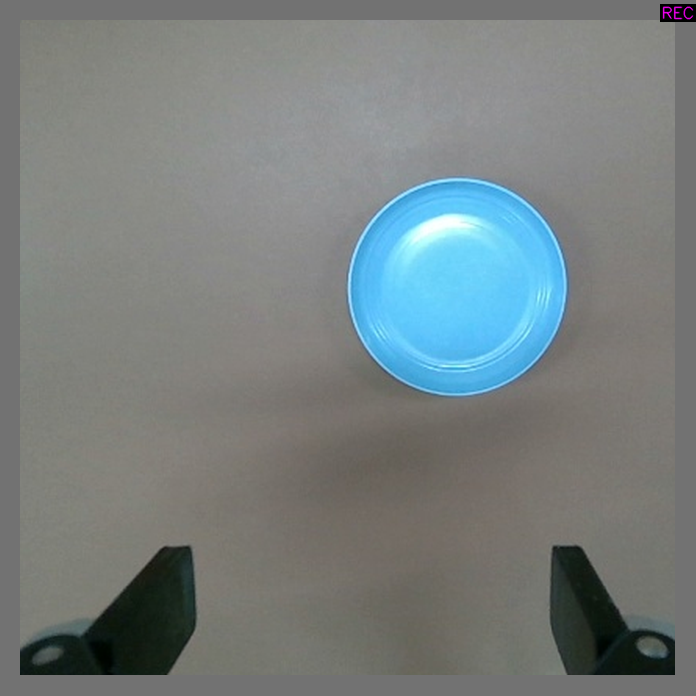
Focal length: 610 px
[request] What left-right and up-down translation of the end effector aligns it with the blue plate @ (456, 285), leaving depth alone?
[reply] Right: 5.1 cm / up: 6.9 cm
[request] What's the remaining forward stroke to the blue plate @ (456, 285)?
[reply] 40.9 cm
